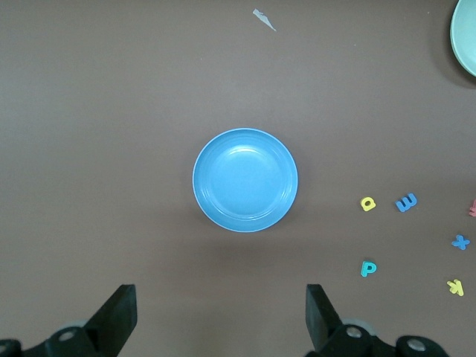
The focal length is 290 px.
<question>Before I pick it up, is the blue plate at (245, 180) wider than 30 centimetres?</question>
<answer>Nope.</answer>
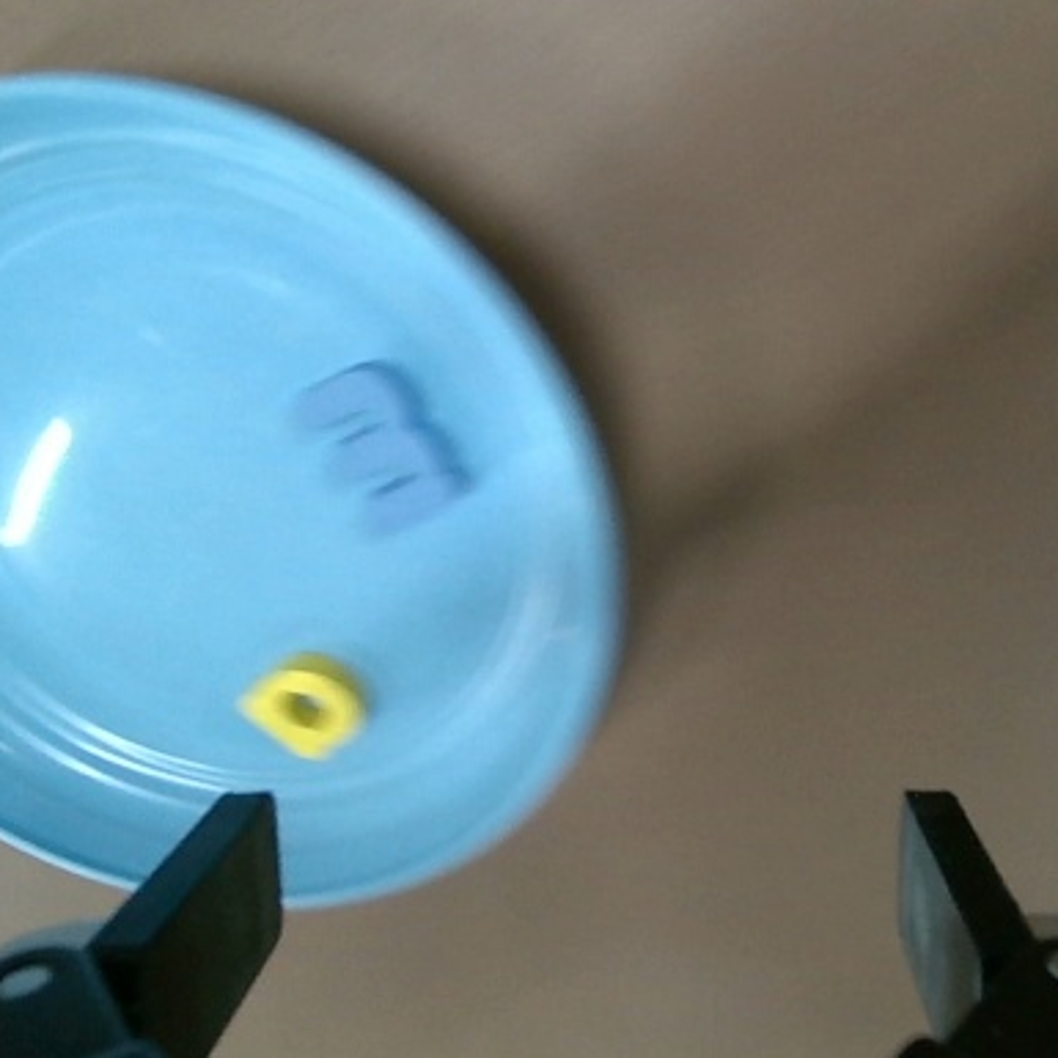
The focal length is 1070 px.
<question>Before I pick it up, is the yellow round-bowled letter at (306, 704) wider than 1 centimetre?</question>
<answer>Yep.</answer>
